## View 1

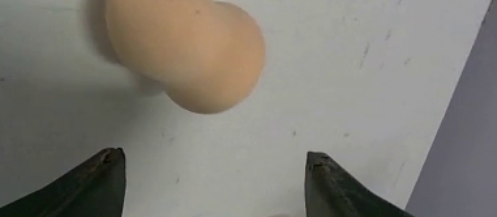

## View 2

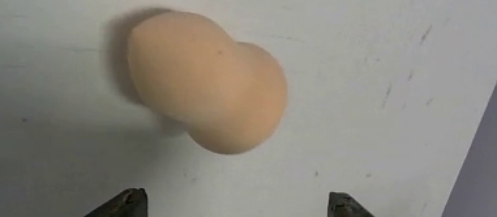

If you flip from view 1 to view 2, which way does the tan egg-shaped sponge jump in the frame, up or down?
down
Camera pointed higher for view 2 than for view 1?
yes
